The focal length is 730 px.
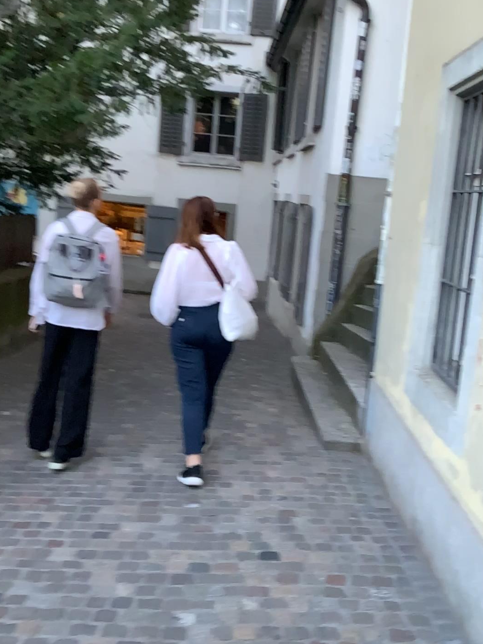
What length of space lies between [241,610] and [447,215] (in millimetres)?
2032

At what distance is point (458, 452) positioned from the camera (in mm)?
2866

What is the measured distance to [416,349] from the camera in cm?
382

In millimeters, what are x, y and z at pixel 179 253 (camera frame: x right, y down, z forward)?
(-355, -395, 4220)

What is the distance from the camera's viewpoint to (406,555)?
330 centimetres

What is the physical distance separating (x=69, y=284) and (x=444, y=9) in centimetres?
250

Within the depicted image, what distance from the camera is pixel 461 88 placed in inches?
128

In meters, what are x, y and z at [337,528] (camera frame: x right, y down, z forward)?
(0.47, 1.01, 3.61)

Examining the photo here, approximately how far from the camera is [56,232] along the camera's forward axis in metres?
4.21

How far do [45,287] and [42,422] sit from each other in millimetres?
810

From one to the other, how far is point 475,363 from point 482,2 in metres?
1.50

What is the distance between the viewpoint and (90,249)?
428 centimetres

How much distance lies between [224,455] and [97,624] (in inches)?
80.7

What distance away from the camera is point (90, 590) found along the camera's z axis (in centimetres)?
294

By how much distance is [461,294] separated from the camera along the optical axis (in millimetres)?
3192

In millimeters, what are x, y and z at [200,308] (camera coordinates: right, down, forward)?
(-236, -78, 4230)

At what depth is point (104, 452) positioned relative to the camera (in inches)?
183

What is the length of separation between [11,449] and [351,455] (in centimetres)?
216
